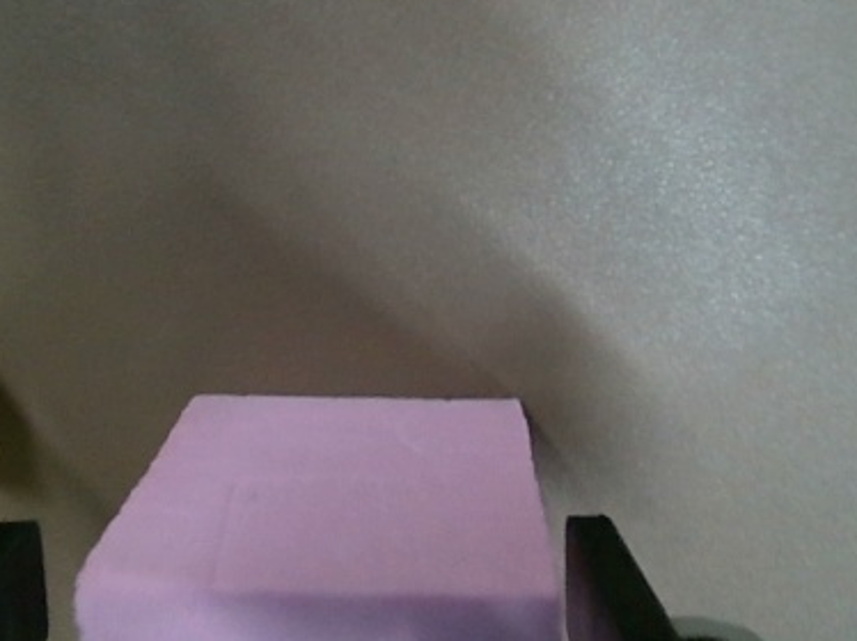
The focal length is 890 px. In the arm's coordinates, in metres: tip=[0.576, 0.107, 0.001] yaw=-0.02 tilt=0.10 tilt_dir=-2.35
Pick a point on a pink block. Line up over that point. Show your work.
Pink block: pixel (326, 582)
Where the gripper would land: (310, 512)
Gap right in the picture ≈ 0.010 m
Gap up in the picture ≈ 0.024 m (measured in the arm's xy plane; from this camera angle, the point appears below the landing spot)
Picture right, in the arm's axes = (cos(yaw), sin(yaw)) = (cos(-0.02), sin(-0.02)) = (1.000, -0.020)
Picture up, in the arm's axes = (-sin(yaw), cos(yaw)) = (0.020, 1.000)
Move = gap right × picture right + gap up × picture up = 0.010 × (1.000, -0.020) + 0.024 × (0.020, 1.000) = (0.010, 0.024) m
Target = tip + move = (0.576, 0.107) + (0.010, 0.024) = (0.586, 0.131) m
Length of the move = √(0.010² + 0.024²) = 0.026 m
Lined up before moving (within 0.02 m)? 0.026 ≥ 0.02, so no
